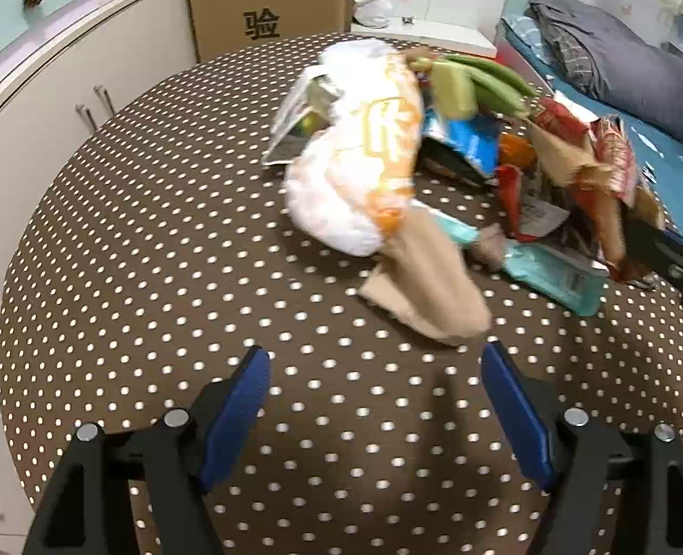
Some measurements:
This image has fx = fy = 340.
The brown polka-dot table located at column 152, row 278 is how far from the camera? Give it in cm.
16.4 cm

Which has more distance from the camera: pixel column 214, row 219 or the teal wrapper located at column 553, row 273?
pixel column 214, row 219

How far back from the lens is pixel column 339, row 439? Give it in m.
0.127 m

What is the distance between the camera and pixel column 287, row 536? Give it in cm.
10.6 cm

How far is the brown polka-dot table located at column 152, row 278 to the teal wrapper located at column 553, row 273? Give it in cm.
21.5 cm

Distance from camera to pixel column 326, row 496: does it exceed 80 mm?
yes

